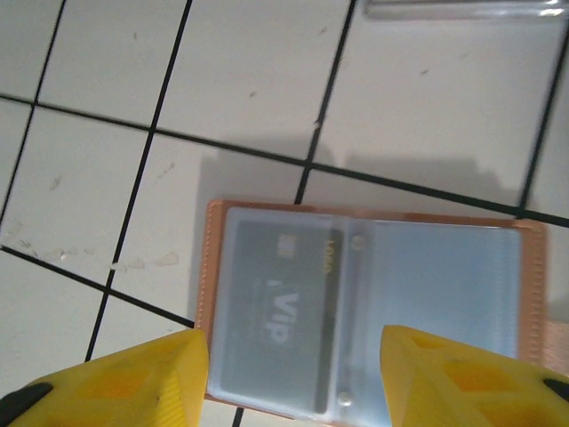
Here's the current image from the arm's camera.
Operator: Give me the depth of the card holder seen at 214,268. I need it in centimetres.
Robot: 19
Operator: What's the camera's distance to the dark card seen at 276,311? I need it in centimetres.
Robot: 17
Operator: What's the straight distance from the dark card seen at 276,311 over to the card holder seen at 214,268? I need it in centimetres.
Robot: 4
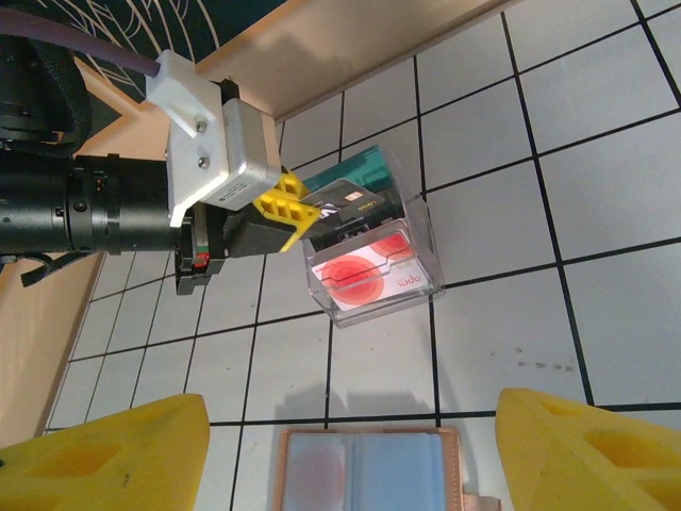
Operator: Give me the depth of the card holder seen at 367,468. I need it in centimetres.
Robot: 31
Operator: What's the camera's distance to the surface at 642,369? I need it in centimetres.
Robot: 25
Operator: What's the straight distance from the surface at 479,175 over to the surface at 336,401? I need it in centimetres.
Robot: 23
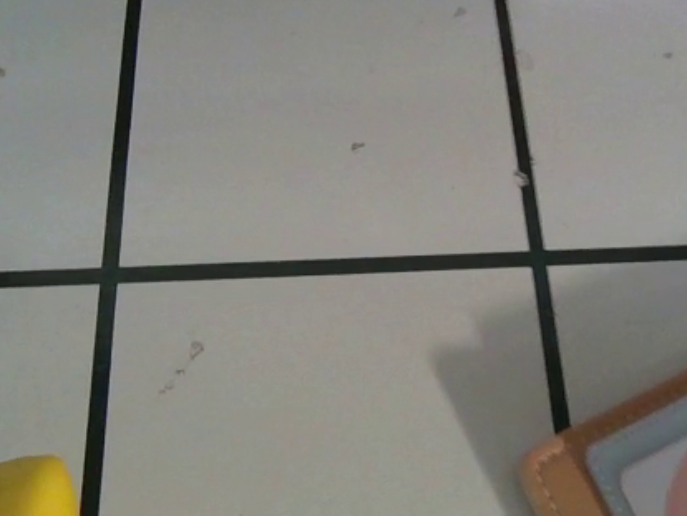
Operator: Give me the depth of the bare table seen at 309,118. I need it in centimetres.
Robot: 17
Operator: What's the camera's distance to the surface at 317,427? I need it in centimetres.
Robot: 14
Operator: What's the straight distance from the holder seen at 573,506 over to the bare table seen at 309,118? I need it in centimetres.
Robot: 11
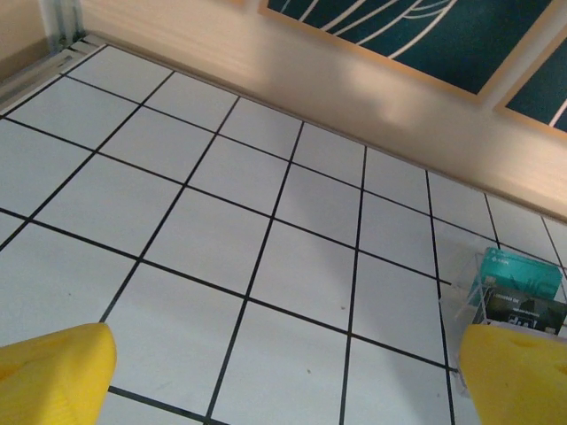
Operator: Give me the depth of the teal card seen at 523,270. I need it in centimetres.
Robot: 34
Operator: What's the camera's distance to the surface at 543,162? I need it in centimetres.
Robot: 52
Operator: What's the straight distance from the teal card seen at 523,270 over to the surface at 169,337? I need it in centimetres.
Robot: 33
